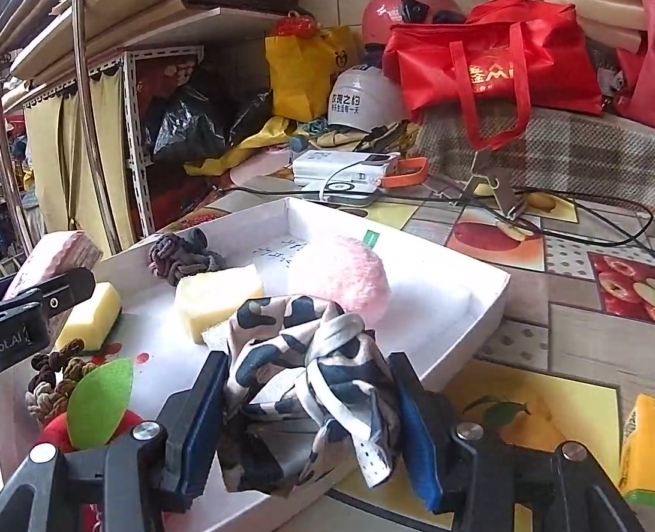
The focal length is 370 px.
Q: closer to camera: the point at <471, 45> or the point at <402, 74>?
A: point at <471, 45>
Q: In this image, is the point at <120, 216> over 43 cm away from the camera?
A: yes
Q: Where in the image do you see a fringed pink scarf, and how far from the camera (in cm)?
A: no fringed pink scarf in view
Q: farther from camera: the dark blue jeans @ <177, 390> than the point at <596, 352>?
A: not in this picture
